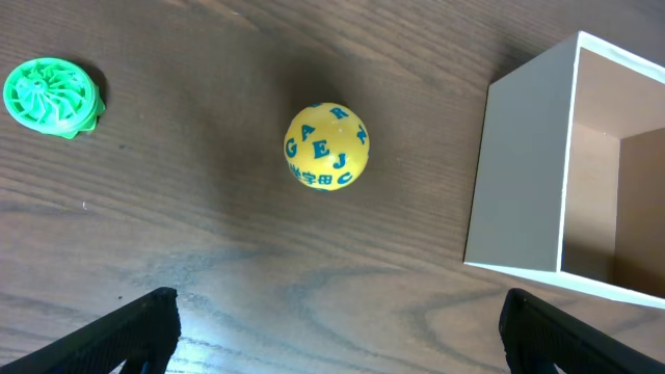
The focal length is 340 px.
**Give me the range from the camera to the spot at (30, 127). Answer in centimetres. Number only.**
22.3

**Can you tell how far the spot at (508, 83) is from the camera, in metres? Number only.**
0.323

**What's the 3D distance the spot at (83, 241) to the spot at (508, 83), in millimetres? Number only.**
384

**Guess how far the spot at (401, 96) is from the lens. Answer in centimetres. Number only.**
32.4

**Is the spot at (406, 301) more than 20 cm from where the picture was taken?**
Yes

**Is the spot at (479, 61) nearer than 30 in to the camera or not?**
Yes

